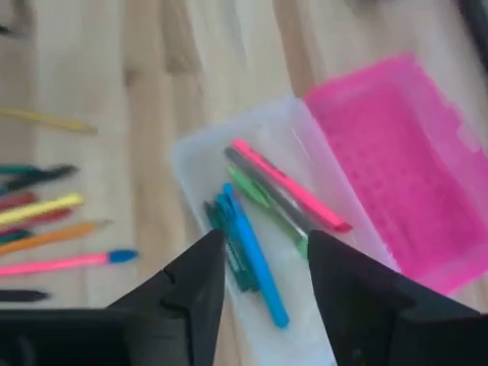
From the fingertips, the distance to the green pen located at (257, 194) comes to 20.2 centimeters.
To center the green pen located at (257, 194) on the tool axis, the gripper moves 0.8 centimeters right and 6.2 centimeters down.
